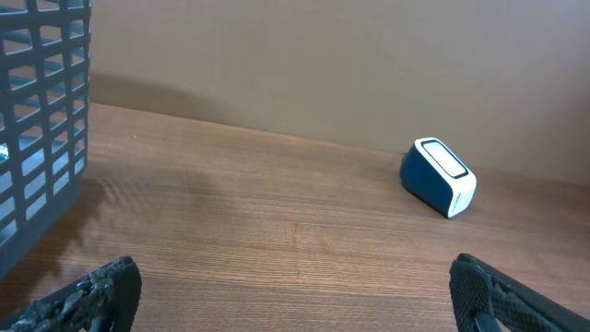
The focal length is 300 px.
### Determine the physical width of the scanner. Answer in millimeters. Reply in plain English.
Maybe 127 millimetres.

